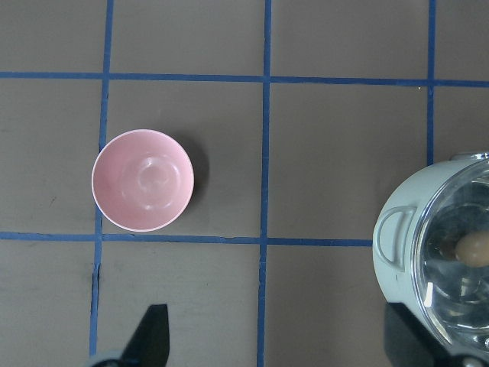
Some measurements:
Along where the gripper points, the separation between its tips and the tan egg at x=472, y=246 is 0.268 m.
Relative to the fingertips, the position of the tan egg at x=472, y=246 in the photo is higher.
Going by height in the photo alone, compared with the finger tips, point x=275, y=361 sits lower.
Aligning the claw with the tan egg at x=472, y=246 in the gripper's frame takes 0.265 m right and 0.047 m down.
